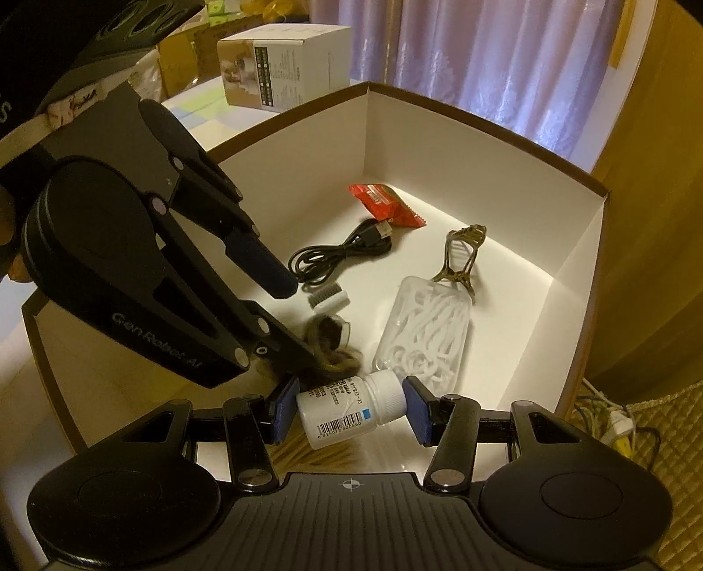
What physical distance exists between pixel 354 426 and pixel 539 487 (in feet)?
0.288

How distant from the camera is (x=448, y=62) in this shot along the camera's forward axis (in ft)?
3.500

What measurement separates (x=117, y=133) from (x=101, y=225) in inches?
1.80

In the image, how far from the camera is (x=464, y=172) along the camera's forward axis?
0.916 feet

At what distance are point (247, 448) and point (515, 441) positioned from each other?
0.208ft

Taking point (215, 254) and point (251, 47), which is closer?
point (215, 254)

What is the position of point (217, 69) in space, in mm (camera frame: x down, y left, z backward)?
(-933, 526, -1001)

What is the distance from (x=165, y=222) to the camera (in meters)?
0.097

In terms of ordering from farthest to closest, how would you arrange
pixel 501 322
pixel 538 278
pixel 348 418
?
pixel 538 278, pixel 501 322, pixel 348 418

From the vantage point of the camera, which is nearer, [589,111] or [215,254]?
[215,254]

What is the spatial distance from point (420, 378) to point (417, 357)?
0.015 m

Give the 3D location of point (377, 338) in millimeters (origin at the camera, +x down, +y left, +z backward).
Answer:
(28, -22, -250)

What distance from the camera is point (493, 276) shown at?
28.5 centimetres

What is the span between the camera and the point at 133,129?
3.80 inches

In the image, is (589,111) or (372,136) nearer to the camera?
(372,136)

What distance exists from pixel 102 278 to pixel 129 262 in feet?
0.039

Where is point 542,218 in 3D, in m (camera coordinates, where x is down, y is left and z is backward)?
(-0.075, -0.176, -0.254)

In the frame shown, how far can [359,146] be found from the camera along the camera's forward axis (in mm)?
325

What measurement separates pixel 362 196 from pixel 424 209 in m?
0.081

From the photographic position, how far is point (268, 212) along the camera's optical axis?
27.3cm

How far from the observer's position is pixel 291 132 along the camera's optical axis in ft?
0.780

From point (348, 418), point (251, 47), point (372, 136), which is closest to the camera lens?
point (348, 418)

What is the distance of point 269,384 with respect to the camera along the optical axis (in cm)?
22.4
